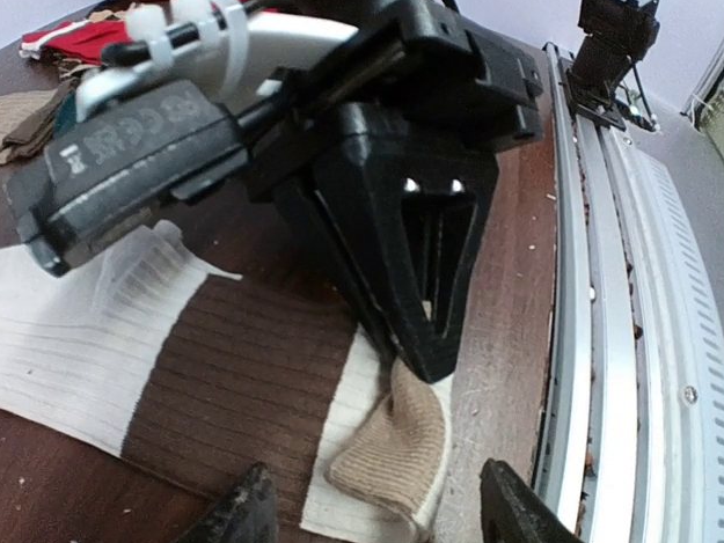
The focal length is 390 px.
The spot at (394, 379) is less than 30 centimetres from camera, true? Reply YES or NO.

YES

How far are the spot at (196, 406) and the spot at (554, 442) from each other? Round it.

approximately 14 centimetres

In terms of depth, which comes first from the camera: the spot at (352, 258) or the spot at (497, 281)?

the spot at (352, 258)

